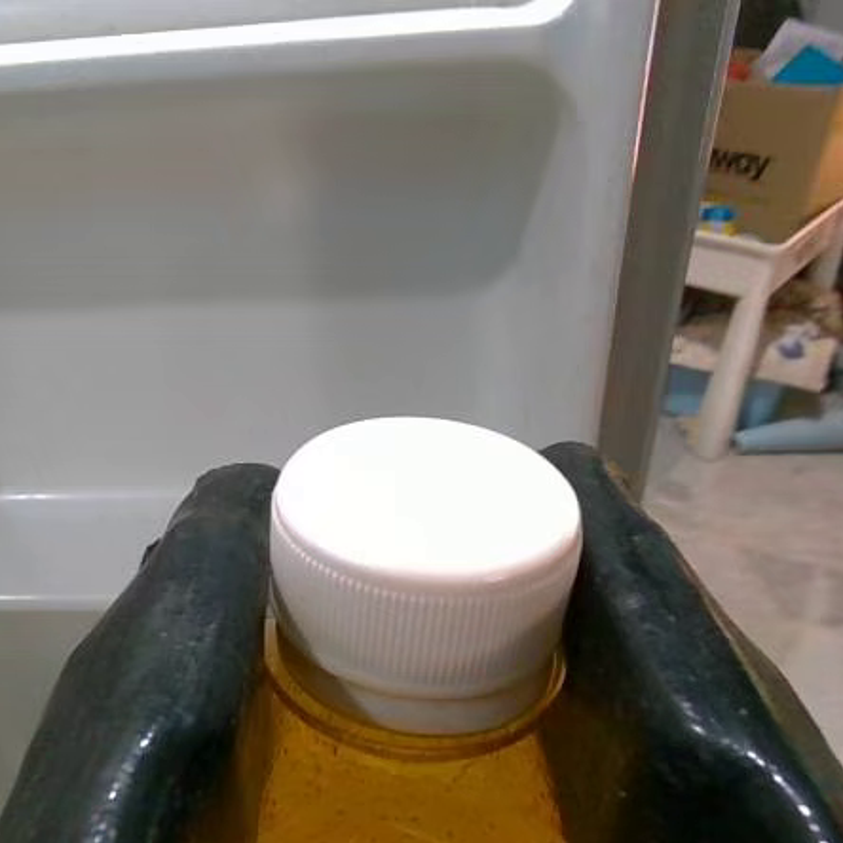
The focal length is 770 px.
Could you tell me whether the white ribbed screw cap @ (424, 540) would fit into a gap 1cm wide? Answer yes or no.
no

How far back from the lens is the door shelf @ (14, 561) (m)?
That's 0.334m.

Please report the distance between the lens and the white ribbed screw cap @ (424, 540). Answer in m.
Maybe 0.064m.

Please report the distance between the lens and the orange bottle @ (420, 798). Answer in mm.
Estimated at 69mm.

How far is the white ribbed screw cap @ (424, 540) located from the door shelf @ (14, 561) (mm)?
Close to 309mm.

